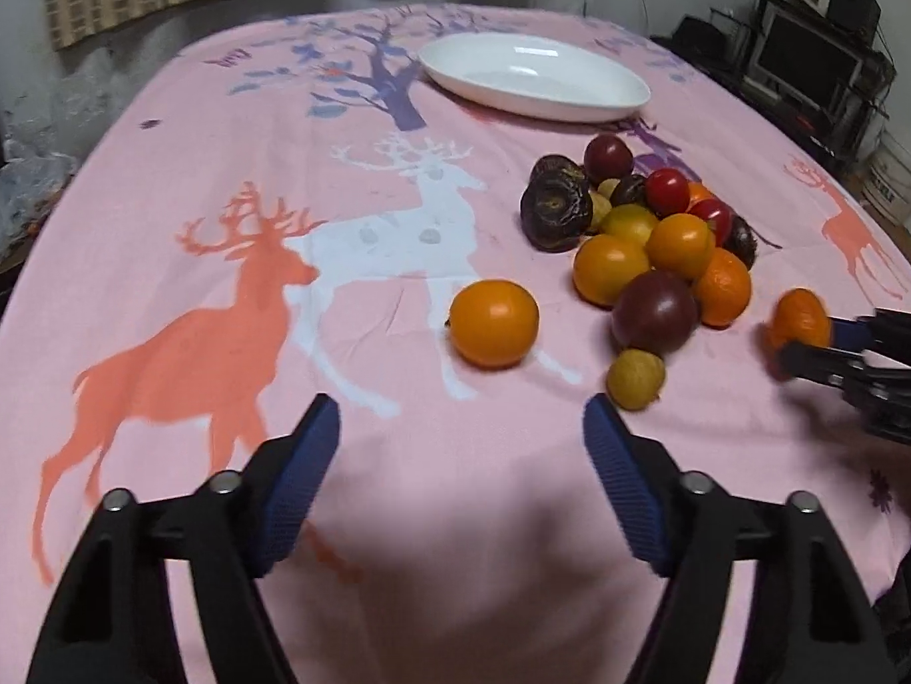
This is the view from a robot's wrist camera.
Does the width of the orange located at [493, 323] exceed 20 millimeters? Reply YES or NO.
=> YES.
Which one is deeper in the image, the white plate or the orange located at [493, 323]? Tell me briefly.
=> The white plate is more distant.
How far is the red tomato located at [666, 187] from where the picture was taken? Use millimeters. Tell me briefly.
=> 215 millimeters from the camera.
